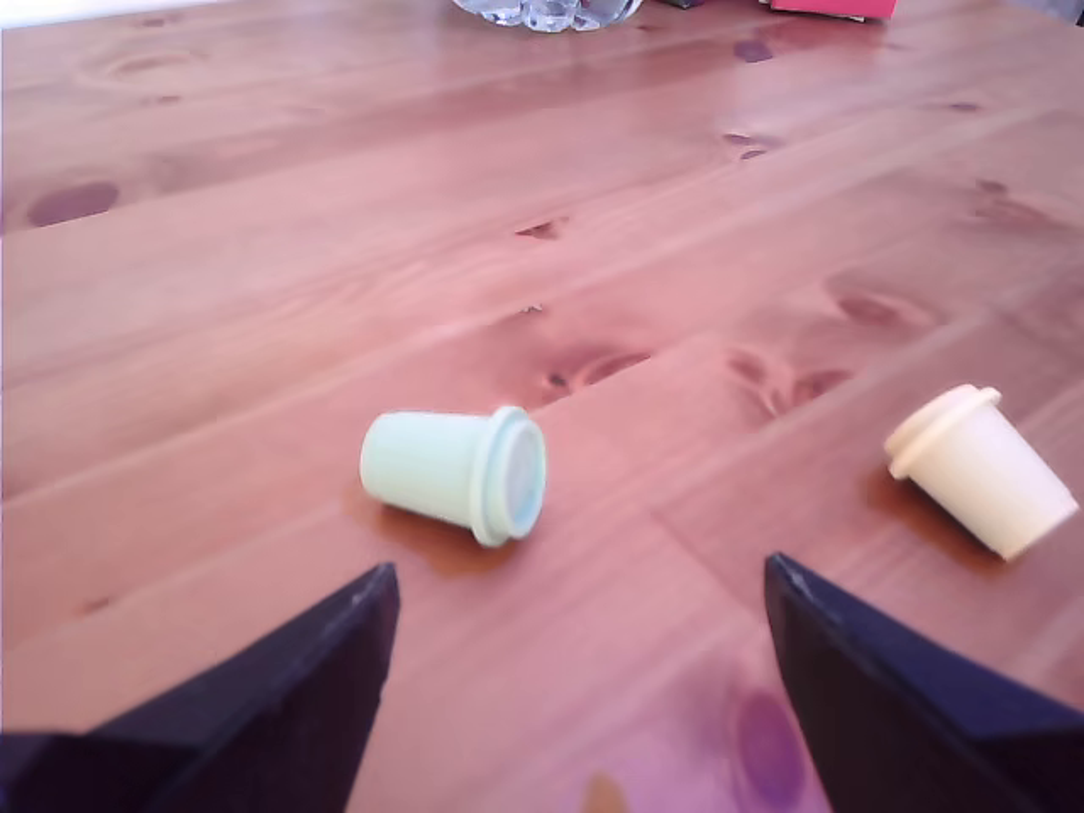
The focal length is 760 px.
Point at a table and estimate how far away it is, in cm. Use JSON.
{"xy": [256, 254], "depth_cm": 29.7}
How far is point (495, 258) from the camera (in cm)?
30.8
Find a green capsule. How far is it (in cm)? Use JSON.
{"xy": [459, 473], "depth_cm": 19.2}
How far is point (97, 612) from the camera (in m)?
0.19
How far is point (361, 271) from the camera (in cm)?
29.4
